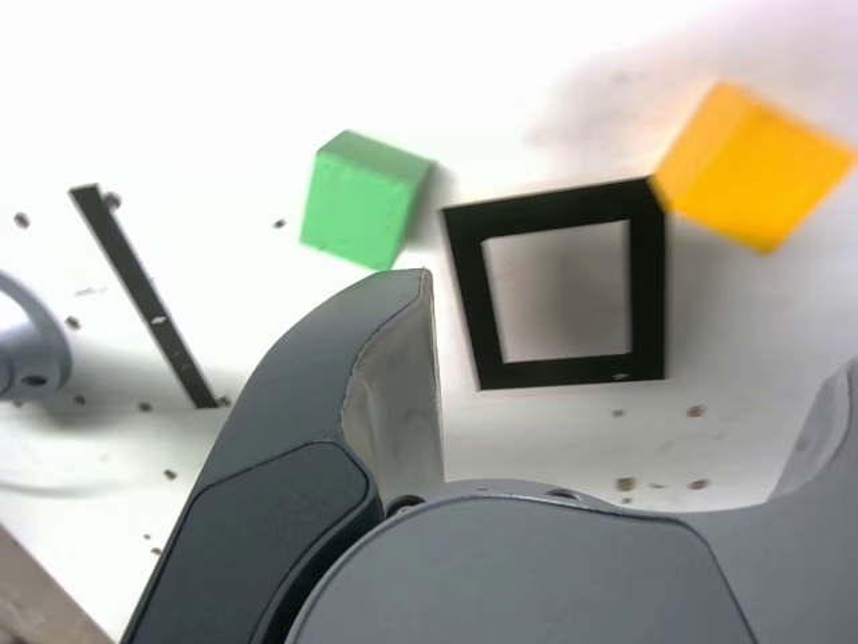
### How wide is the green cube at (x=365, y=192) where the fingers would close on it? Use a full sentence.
The real-world width of the green cube at (x=365, y=192) is close to 0.040 metres.

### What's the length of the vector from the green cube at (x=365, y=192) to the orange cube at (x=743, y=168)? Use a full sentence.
The actual distance between the green cube at (x=365, y=192) and the orange cube at (x=743, y=168) is close to 0.129 metres.

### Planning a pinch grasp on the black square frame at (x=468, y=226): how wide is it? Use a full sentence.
The width across the black square frame at (x=468, y=226) works out to 0.094 metres.

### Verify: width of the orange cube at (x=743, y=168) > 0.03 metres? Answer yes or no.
yes

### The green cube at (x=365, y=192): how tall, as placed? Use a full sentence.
In this pose, the height of the green cube at (x=365, y=192) is 0.040 metres.

